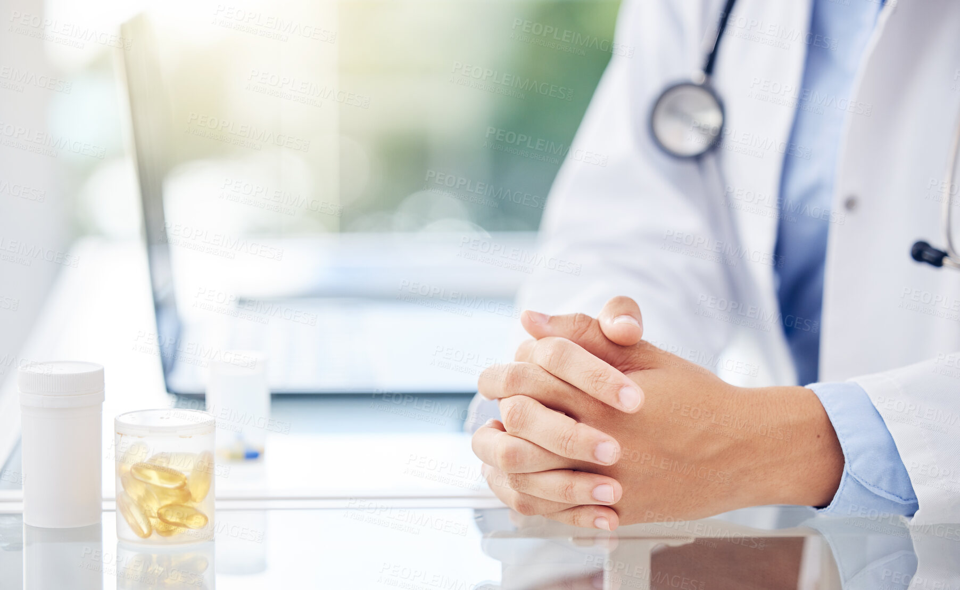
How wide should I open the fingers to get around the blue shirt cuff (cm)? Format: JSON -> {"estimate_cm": 8.1}
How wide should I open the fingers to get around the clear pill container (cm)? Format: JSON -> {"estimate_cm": 5.0}
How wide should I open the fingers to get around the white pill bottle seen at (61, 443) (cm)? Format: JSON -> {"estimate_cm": 4.3}
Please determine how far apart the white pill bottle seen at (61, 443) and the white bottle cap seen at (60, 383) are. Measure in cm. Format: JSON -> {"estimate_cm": 3.3}
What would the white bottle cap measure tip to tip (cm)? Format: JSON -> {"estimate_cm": 4.5}
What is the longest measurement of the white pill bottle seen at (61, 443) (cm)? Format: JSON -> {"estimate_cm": 8.9}
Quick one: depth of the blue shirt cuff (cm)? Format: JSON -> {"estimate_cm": 58.8}
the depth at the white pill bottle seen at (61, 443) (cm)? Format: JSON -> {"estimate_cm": 53.4}
